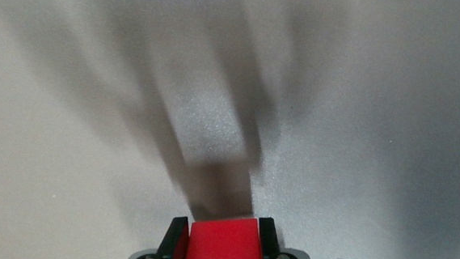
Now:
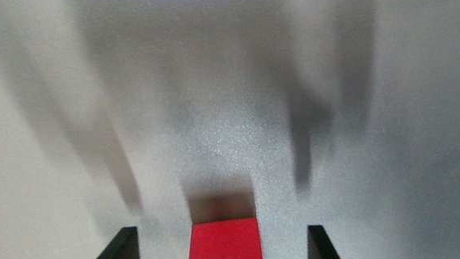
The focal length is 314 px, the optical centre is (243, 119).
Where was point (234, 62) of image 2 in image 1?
[263, 87]
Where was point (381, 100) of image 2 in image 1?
[389, 115]
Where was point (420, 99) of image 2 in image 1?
[423, 113]
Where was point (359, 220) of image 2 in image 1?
[370, 218]
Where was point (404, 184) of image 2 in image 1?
[409, 186]
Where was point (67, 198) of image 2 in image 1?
[115, 206]
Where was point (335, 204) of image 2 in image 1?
[348, 205]
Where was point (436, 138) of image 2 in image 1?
[436, 146]
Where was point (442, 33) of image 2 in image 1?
[441, 58]
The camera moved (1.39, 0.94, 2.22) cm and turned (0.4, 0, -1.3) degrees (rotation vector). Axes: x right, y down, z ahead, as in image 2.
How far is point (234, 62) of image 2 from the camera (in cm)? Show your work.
Match in image 1: (263, 87)
Lens distortion: small
Without the rotation = (263, 87) rotated by (-0.4, 0, 1.3) degrees = (264, 90)
Disparity in x = 264 - 234 = 30 px
Pixels from centre = 264 - 243 = 21 px
Depth = (focal length * move right - pixels from centre * move ahead) / disparity = (314 * 1.39 - 21 * 2.22) / 30 = (436.46 - 46.62) / 30 = 389.84 / 30 = 13.0 cm
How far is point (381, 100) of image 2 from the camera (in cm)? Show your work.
Match in image 1: (389, 115)
Lens distortion: small
Without the rotation = (389, 115) rotated by (-0.4, 0, 1.3) degrees = (389, 121)
Disparity in y = 121 - 100 = 21 px
Pixels from centre = 121 - 119 = 2 px
Depth = (focal length * move down - pixels from centre * move ahead) / disparity = (314 * 0.94 - 2 * 2.22) / 21 = (295.16 - 4.44) / 21 = 290.72 / 21 = 13.8 cm
